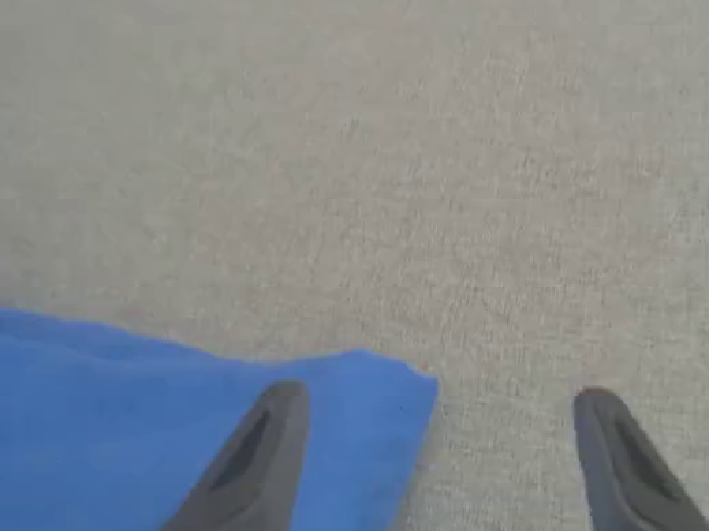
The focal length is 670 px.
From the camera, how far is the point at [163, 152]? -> The point at [163, 152] sits about 31.3 cm away.
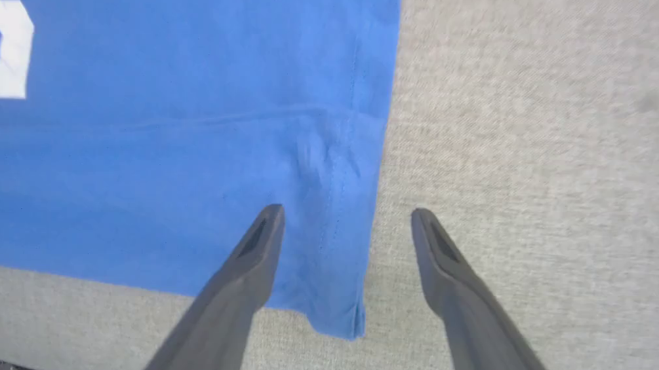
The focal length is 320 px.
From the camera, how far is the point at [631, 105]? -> The point at [631, 105] sits about 12.9 cm away.
